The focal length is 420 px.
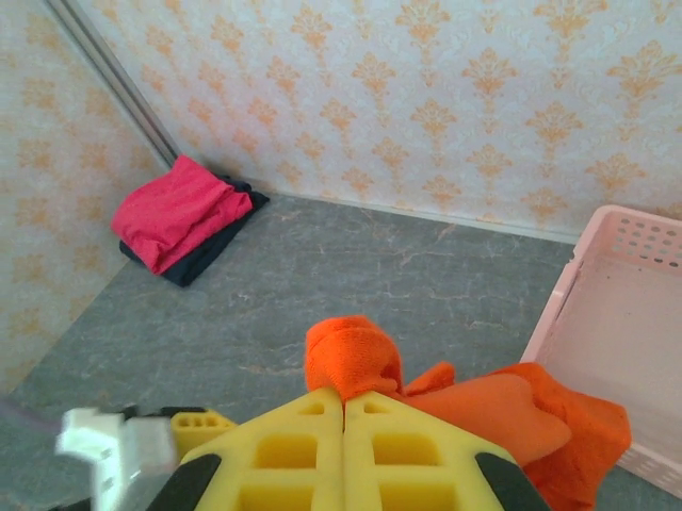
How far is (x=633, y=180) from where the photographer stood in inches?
18.60

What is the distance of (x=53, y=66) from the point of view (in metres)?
0.666

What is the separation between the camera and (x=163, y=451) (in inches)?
9.92

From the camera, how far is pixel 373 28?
1.545 ft

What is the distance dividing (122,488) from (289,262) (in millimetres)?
451

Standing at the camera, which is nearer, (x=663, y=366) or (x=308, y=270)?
(x=663, y=366)

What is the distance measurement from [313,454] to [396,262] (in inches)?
21.35

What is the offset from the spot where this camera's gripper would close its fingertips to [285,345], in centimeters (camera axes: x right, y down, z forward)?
(-8.3, 9.2, 47.5)

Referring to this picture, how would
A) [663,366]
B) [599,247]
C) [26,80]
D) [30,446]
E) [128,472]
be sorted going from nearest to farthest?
[128,472]
[663,366]
[599,247]
[30,446]
[26,80]

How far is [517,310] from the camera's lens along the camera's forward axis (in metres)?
0.510

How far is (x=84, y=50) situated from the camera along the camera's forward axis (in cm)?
68.9

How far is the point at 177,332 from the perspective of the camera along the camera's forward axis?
0.635 m

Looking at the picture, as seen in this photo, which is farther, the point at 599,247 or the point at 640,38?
the point at 599,247

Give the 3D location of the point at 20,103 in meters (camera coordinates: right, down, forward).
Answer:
(-0.502, -0.229, 0.638)

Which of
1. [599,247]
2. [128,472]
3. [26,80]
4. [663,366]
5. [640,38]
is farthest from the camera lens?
[26,80]

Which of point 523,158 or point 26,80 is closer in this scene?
point 523,158

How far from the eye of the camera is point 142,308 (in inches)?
27.17

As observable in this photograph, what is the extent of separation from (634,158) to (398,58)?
0.286 meters

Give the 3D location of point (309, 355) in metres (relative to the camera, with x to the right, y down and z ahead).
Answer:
(-0.009, 0.024, 0.099)

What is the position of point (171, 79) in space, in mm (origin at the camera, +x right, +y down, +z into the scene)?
(-295, -292, 699)

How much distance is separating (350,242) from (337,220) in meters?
0.056

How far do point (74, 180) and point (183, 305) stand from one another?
30.8 cm

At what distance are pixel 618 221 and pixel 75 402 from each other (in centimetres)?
76.4

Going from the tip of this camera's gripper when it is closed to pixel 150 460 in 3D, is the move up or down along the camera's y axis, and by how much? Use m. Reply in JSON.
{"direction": "down", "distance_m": 0.087}

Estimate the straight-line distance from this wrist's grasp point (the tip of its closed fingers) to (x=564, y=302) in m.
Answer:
0.423

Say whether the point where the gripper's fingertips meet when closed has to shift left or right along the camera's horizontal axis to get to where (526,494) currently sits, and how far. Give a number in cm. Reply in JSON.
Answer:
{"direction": "right", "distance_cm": 2.3}

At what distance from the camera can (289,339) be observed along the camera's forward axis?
0.575m
